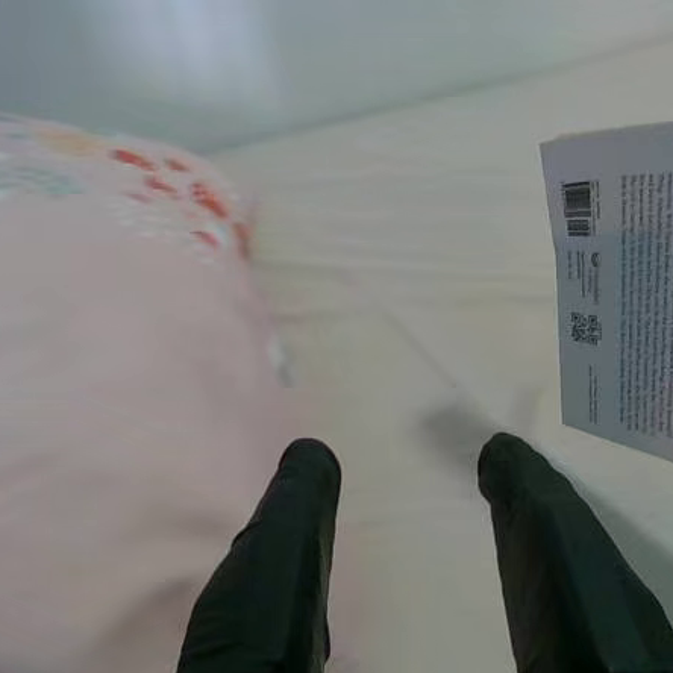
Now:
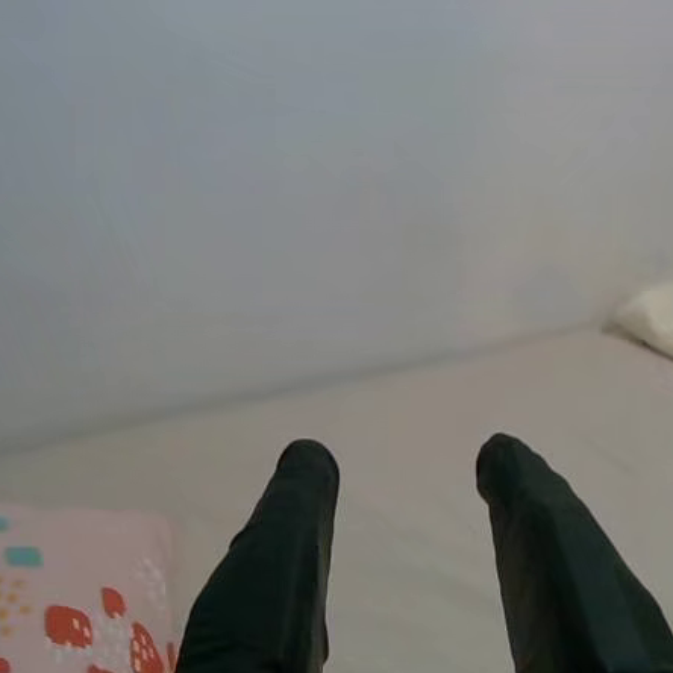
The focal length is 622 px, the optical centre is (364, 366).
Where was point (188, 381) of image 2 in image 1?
[270, 102]
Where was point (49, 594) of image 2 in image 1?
[117, 148]
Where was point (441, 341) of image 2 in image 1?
[533, 48]
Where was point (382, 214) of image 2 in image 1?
out of view
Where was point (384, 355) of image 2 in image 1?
[469, 67]
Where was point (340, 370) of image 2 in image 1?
[423, 86]
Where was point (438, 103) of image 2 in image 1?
out of view
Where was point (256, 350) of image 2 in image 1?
[332, 65]
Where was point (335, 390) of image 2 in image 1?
[419, 103]
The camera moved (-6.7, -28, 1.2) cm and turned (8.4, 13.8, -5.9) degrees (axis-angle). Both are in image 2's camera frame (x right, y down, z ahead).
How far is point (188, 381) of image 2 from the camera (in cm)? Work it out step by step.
Match in image 1: (270, 102)
Lens distortion: small
Without the rotation = (270, 102) rotated by (-8.4, -13.8, 5.9) degrees = (141, 176)
Parallax in y = 176 - 381 = -205 px
Pixels from centre = 176 - 366 = -190 px
Depth = (focal length * move down - pixels from centre * move ahead) / parallax = (622 * (-28) - (-190) * 1.2) / (-205) = (-17416 - (-228)) / (-205) = -17188 / (-205) = 83.8 cm
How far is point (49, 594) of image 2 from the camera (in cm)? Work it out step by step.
Match in image 1: (117, 148)
Lens distortion: small
Without the rotation = (117, 148) rotated by (-8.4, -13.8, 5.9) degrees = (-39, 191)
Parallax in y = 191 - 594 = -403 px
Pixels from centre = 191 - 366 = -175 px
Depth = (focal length * move down - pixels from centre * move ahead) / parallax = (622 * (-28) - (-175) * 1.2) / (-403) = (-17416 - (-210)) / (-403) = -17206 / (-403) = 42.7 cm
